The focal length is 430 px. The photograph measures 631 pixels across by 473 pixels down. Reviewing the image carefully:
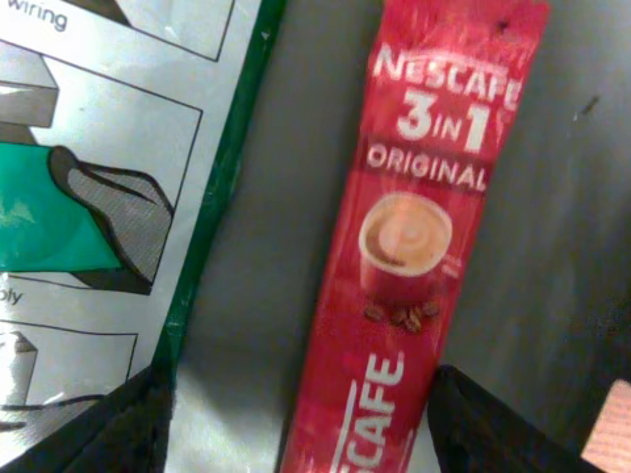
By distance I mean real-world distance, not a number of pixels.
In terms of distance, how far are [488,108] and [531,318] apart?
0.168ft

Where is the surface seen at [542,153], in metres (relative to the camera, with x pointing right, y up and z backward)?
(0.050, 0.019, -0.097)

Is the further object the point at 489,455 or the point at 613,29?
the point at 613,29

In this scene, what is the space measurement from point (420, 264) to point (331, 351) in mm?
25

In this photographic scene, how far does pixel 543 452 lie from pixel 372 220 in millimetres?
46

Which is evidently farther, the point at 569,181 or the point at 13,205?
the point at 569,181

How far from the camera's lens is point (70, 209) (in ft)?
0.247

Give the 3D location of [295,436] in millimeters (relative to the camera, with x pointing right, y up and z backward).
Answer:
(-5, -44, -93)

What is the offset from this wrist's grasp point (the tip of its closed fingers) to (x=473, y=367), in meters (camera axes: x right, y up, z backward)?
(0.044, 0.002, -0.010)

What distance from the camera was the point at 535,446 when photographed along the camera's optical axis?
0.062 metres

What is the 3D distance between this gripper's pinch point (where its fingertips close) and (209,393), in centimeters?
1.9

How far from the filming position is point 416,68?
0.080 metres

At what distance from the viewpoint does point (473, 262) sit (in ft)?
0.335

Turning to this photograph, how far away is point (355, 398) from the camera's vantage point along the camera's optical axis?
8.8cm

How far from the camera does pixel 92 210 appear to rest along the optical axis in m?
0.076

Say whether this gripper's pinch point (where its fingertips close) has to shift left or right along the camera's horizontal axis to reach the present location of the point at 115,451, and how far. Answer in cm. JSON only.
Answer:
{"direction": "left", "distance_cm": 2.8}

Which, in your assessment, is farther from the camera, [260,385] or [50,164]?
[260,385]

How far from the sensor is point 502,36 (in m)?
0.081

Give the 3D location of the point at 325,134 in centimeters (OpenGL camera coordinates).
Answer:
(0.2, 2.1, -8.8)

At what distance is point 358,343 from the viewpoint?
0.087 metres

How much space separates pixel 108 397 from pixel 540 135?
0.103 m

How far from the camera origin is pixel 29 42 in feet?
0.224

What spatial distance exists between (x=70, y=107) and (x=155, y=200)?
2.1 cm
